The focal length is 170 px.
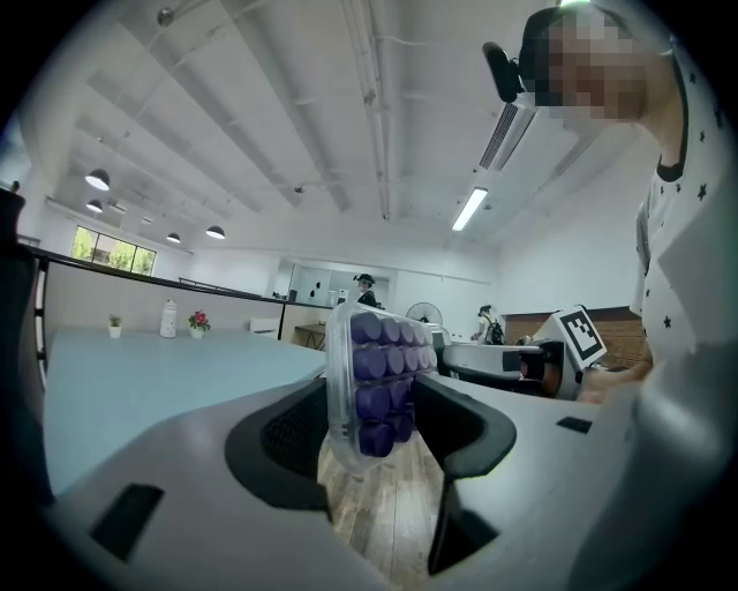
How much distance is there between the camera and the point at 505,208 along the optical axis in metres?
2.575

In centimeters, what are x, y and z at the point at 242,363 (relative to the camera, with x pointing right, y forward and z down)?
(-55.4, 63.1, 30.7)

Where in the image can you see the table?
(138, 380)

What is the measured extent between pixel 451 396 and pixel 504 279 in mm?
4494

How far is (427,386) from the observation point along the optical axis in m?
0.080

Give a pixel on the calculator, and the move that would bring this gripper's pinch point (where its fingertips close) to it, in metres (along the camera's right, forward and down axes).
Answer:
(376,388), offset (-0.004, -0.025, -0.003)

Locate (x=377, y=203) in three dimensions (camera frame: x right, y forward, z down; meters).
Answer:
(0.182, 3.823, -2.092)

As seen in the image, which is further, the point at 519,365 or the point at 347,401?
the point at 519,365

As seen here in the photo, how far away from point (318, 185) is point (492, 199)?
3.413m

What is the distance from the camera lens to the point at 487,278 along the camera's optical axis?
364.1cm

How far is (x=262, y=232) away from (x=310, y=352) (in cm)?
483.8

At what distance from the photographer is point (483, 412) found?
0.048 metres

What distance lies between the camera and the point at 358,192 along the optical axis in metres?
3.560

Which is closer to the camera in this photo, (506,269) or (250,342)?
(250,342)

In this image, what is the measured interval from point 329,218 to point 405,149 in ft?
8.697

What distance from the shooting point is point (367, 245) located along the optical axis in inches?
161.08

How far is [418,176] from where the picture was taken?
2.688 meters

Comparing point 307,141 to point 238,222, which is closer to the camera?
point 307,141

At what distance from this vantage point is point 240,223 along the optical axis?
456.5 cm
